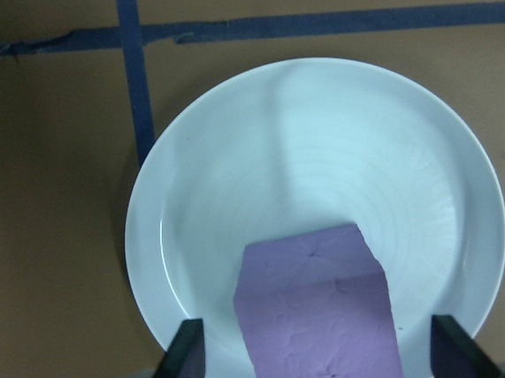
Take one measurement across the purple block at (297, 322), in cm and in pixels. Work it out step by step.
Actual size: about 6.1 cm
Endpoints: (242, 332), (390, 306)
Size in the image = sqrt((390 - 242)^2 + (332 - 306)^2) = 150 px
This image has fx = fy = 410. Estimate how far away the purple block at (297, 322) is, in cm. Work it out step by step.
Distance = focal length * actual size / size in the image = 410 * 6.1 / 150 = 16.7 cm
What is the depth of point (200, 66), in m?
0.211
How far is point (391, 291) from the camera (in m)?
0.229
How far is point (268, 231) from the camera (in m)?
0.223
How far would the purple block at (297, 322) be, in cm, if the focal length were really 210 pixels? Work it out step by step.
Distance = focal length * actual size / size in the image = 210 * 6.1 / 150 = 8.5 cm
